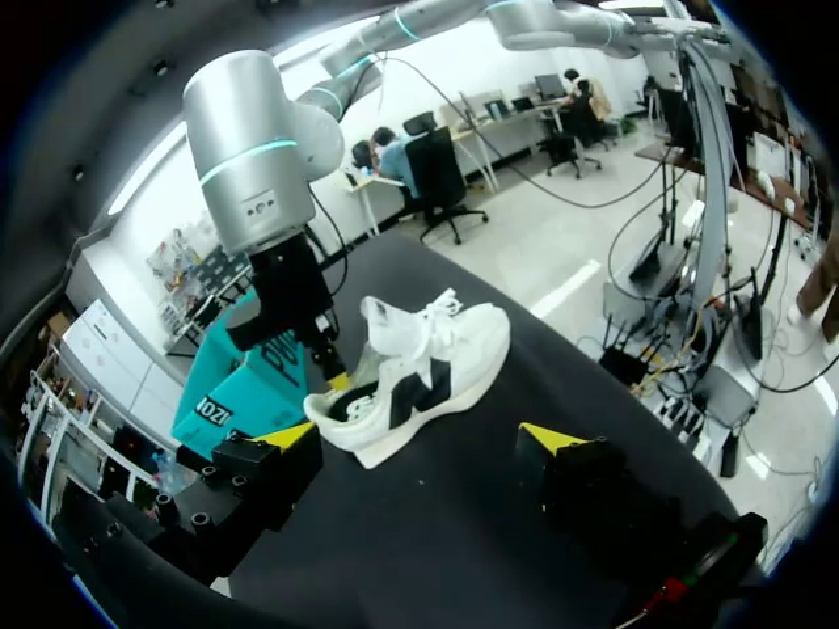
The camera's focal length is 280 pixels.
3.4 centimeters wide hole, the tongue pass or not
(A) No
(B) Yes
(A)
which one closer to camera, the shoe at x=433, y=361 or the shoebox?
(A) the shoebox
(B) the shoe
(B)
